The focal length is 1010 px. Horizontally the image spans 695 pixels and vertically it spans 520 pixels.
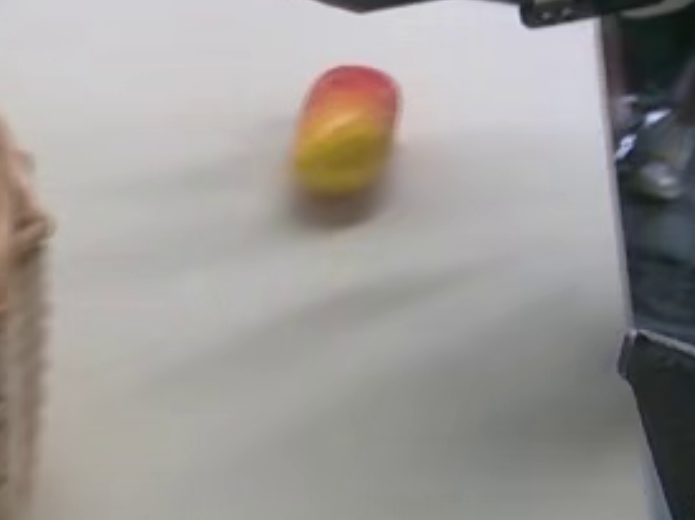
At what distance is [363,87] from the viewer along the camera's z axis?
1.555 feet

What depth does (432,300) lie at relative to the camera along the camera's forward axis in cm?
41.0

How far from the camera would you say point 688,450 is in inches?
3.80

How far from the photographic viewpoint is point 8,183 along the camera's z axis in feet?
0.67

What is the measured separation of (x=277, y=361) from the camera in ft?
1.15
